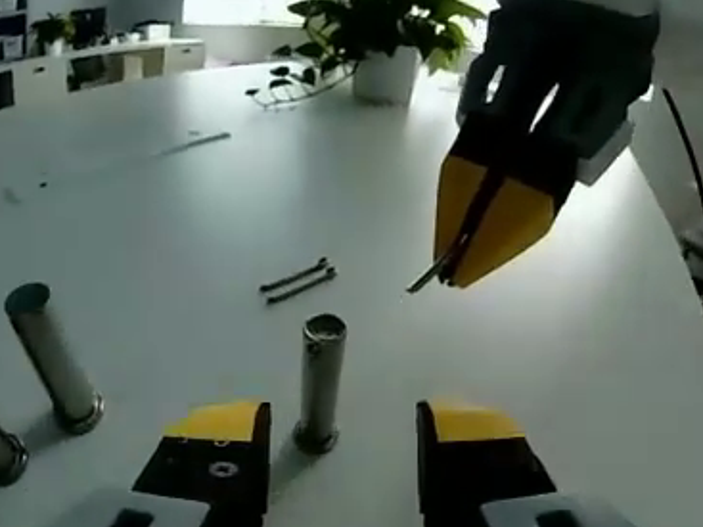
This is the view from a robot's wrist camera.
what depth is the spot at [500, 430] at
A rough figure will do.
About 4 in
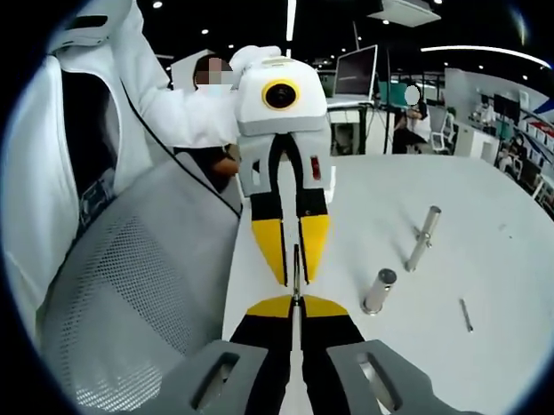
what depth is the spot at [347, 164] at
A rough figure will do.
About 20 in
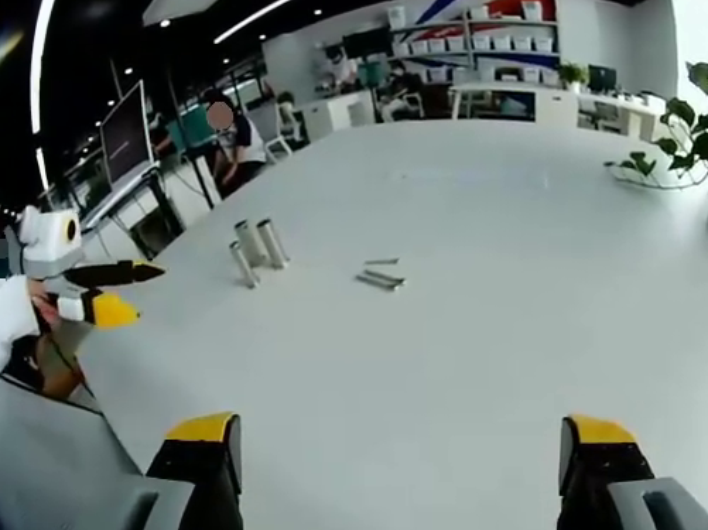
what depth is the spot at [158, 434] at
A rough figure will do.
About 8 in
